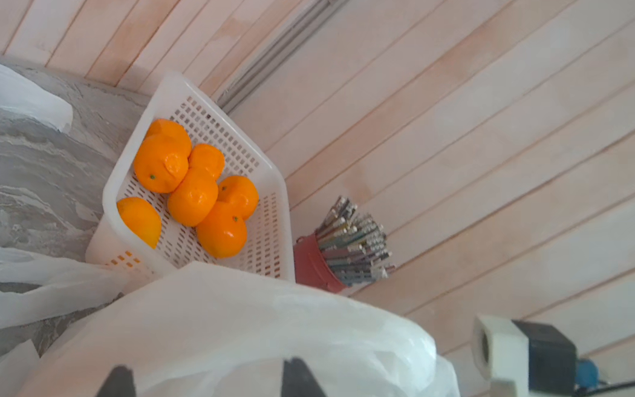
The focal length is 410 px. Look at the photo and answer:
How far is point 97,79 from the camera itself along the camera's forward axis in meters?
0.589

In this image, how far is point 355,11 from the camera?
30.64 inches

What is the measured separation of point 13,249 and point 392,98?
0.634 m

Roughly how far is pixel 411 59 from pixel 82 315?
641 mm

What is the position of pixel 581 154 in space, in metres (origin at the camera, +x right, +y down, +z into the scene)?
(0.356, -0.065, 0.686)

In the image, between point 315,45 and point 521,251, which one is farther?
point 315,45

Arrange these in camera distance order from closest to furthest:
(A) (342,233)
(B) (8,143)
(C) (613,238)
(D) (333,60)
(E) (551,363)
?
1. (E) (551,363)
2. (B) (8,143)
3. (A) (342,233)
4. (C) (613,238)
5. (D) (333,60)

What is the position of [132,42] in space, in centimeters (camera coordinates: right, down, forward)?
(-29.1, -23.1, 57.7)

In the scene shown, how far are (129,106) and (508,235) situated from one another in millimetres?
614

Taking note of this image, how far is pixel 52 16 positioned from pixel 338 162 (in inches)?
21.15

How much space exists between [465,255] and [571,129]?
22.5cm

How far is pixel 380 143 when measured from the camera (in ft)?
2.536

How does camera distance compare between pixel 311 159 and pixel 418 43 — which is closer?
pixel 418 43

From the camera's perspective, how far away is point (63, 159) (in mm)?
427

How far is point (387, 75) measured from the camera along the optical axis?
0.764 m

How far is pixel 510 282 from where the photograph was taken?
71.9 cm

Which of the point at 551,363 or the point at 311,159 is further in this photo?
the point at 311,159

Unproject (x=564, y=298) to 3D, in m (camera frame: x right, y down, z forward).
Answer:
(0.329, 0.123, 0.699)

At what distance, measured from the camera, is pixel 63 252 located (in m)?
0.373

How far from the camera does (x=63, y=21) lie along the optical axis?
0.470m

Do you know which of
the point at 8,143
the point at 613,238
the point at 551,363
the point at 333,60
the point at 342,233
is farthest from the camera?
the point at 333,60

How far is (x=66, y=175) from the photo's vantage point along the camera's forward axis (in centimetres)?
42.2

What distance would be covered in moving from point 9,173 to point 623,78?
0.794 m
